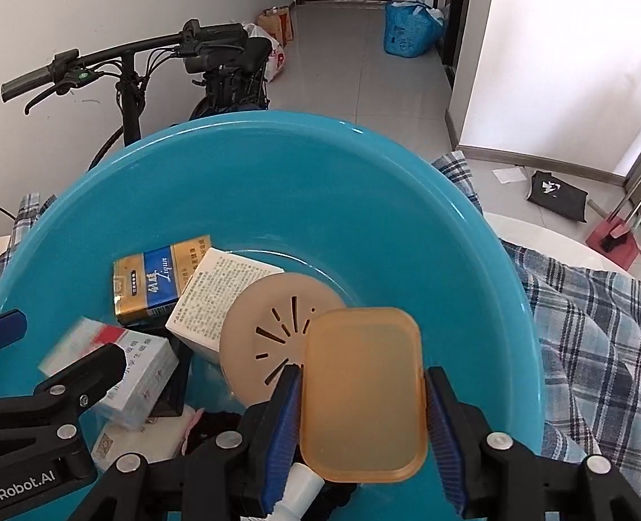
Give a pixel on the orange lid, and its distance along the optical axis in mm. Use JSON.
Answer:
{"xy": [363, 393], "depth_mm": 102}

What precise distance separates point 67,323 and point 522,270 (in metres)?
0.359

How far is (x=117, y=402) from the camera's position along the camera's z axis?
0.154 metres

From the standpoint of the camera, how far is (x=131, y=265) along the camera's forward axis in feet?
0.824

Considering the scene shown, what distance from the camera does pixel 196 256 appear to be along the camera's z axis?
25.8 centimetres

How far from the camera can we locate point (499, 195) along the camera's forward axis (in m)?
1.273

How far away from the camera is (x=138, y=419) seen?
0.166 m

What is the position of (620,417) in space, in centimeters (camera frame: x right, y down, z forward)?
(21.9, 11.3, 16.3)

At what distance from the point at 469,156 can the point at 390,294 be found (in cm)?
142.7

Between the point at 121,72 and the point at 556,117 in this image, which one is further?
the point at 556,117

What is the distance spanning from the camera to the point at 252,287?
0.175 metres

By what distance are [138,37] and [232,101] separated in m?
0.561

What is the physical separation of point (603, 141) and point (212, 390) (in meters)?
1.755

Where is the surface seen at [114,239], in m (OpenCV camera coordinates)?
(-0.169, -0.020, 0.247)

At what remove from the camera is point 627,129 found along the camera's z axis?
1021 mm

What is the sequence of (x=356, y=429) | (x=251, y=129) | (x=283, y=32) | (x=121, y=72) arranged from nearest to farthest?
(x=356, y=429) → (x=251, y=129) → (x=121, y=72) → (x=283, y=32)

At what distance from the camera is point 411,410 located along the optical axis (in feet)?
0.314

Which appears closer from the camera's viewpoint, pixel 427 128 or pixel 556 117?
pixel 556 117
